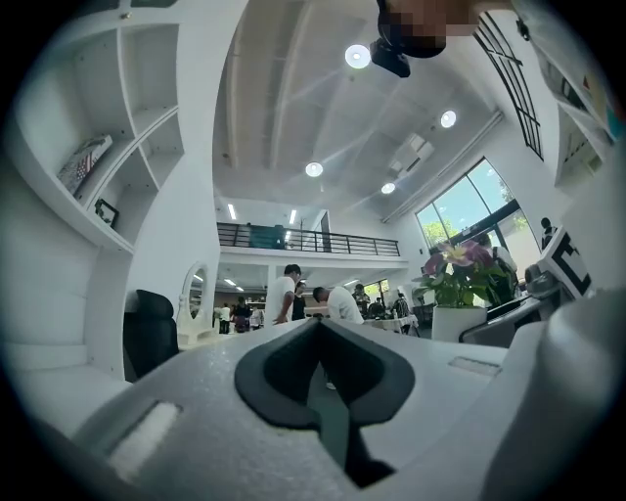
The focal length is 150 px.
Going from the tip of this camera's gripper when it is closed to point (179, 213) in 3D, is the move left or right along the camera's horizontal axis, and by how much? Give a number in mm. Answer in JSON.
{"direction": "left", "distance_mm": 1142}

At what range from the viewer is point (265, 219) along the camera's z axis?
539.9cm

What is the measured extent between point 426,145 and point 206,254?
6009mm

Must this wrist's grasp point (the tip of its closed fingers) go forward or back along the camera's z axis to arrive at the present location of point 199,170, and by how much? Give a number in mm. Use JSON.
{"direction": "forward", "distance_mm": 1049}

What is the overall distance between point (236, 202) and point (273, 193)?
1423 millimetres

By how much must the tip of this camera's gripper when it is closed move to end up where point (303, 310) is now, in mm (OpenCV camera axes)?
(-238, 1164, 2559)

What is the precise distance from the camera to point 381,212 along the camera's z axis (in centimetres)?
618.1

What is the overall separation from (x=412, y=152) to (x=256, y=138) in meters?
4.780

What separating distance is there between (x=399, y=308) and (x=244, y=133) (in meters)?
6.092

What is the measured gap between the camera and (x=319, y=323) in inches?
3.89

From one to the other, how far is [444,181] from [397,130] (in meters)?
2.478

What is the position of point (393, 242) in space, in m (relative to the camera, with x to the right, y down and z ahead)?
(3.158, -0.187, 5.580)

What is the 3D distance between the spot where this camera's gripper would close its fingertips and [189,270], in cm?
168.6

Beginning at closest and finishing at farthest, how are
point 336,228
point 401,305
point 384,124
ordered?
point 401,305 → point 384,124 → point 336,228

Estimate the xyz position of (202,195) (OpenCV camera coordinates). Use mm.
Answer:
(-1258, -576, 1363)

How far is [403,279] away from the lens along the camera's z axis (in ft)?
16.066

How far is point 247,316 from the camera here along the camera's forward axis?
353.2 cm

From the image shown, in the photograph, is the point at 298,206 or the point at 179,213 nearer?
the point at 179,213

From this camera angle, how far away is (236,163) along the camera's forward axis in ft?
14.127

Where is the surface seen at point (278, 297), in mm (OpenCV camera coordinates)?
(-444, 607, 1665)

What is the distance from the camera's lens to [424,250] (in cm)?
464.9

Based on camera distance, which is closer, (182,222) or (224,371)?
(224,371)

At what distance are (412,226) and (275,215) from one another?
17.660 ft

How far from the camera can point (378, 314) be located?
2.990 meters

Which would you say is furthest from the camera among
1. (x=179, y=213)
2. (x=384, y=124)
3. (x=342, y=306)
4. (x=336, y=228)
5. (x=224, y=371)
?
(x=336, y=228)

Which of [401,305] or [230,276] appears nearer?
[401,305]

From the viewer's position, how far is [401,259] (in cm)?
500.4
